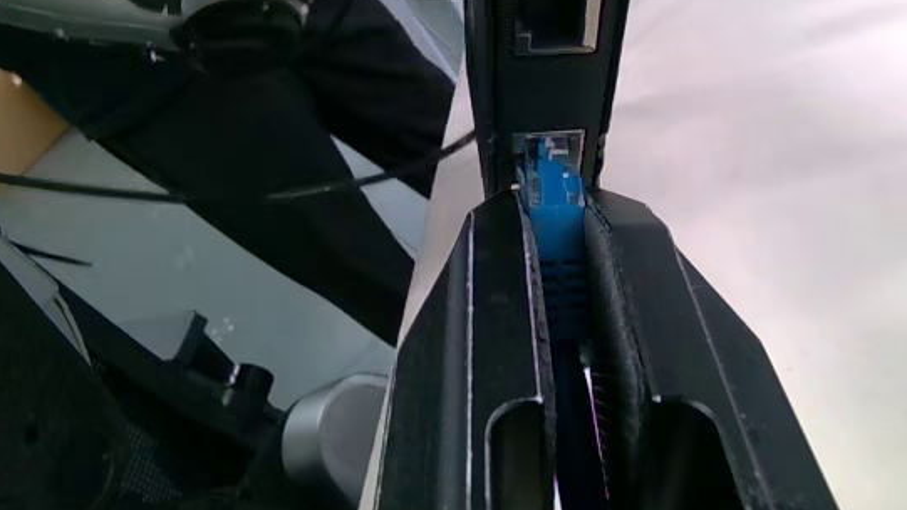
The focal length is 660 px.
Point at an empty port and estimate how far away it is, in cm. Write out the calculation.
Position in the image: (557, 5)
Endpoints: (517, 6), (601, 6)
Apparent size = 601 - 517 = 84 px
Actual size ≈ 1.1 cm
Distance = focal length · actual size / apparent size = 660 · 1.1 / 84 = 8.6 cm
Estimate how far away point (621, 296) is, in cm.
6.9
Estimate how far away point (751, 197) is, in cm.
24.4
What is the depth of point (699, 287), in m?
0.07
